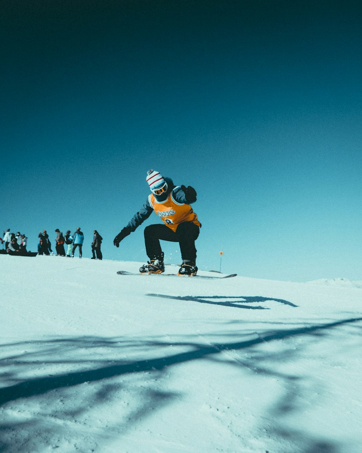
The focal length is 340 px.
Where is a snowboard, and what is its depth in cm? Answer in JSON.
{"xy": [173, 275], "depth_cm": 440.9}
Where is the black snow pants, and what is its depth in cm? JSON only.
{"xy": [168, 235], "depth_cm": 454.3}
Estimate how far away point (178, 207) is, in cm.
441.5
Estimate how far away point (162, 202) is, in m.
4.426
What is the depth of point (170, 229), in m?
4.562
